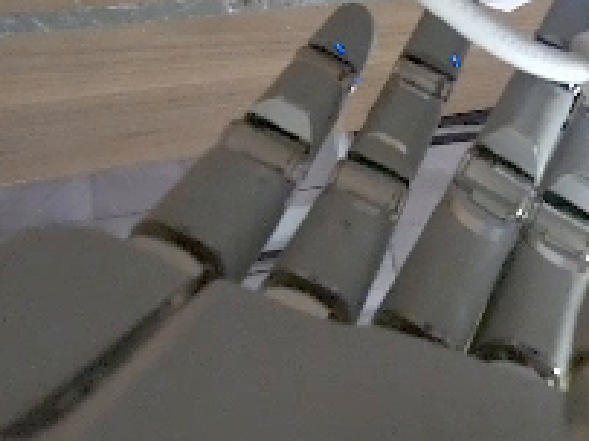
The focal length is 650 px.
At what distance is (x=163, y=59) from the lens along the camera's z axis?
280mm

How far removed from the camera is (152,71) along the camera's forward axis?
0.29 metres

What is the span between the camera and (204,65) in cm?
29.1

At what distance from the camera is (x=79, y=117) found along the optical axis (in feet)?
1.09

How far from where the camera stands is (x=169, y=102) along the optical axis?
329 millimetres

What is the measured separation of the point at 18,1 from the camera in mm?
229

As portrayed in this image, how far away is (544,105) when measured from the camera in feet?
0.40

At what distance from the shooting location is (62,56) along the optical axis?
269 millimetres
